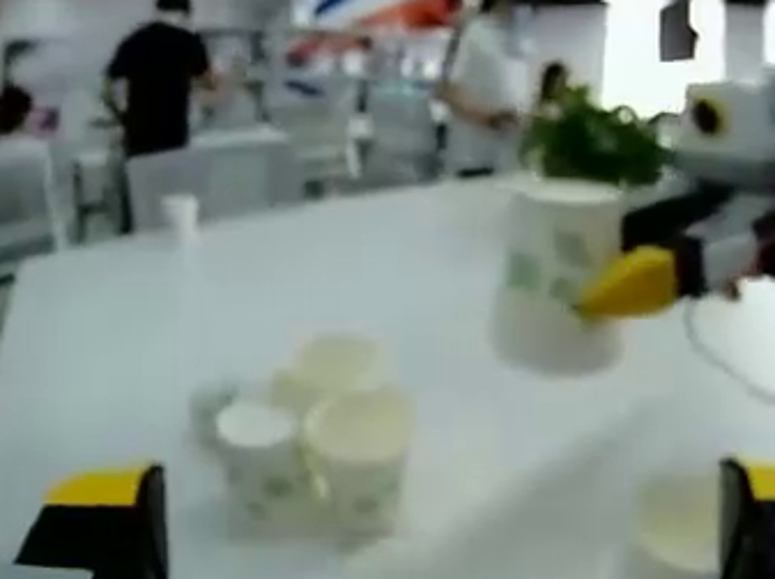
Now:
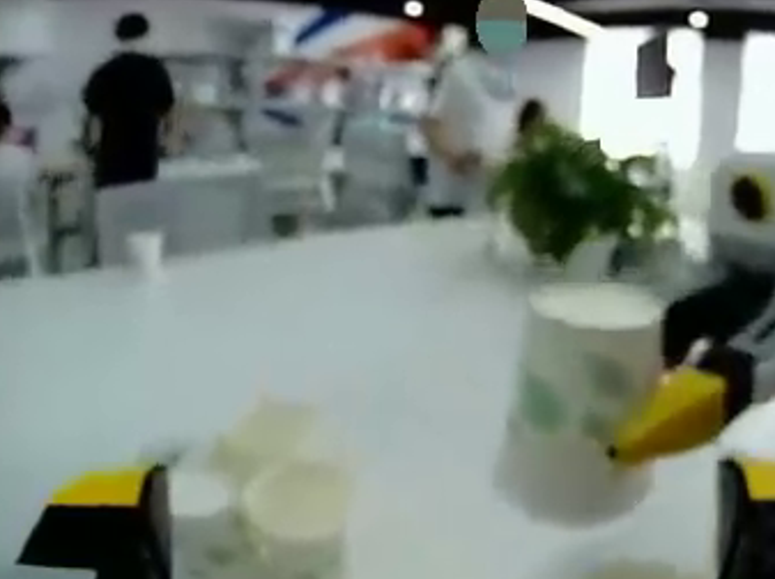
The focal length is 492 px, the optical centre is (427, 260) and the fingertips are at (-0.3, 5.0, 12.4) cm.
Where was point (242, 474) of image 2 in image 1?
[301, 405]
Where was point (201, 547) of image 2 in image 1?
[258, 480]
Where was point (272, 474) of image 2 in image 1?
[330, 404]
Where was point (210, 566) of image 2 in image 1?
[267, 499]
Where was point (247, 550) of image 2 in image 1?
[304, 482]
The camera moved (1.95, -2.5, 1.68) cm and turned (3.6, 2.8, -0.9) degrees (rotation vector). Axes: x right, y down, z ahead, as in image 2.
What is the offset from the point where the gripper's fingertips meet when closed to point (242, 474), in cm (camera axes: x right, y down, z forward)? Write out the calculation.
Same point in image 1: (301, 405)
Lens distortion: too large to triangulate
Depth ≈ 28.6 cm
Right of the camera ≈ -12.2 cm
Down from the camera ≈ 14.2 cm
From the fingertips = (right, down, depth) − fingertips = (-12.2, 14.2, 28.6) − (-0.3, 5.0, 12.4) = (-11.9, 9.2, 16.2) cm
Between the fingers? no
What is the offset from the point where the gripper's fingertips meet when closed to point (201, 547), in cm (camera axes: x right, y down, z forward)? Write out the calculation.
Same point in image 1: (258, 480)
Lens distortion: too large to triangulate
Depth ≈ 24.0 cm
Right of the camera ≈ -13.9 cm
Down from the camera ≈ 17.7 cm
From the fingertips = (right, down, depth) − fingertips = (-13.9, 17.7, 24.0) − (-0.3, 5.0, 12.4) = (-13.6, 12.7, 11.6) cm
Between the fingers? no
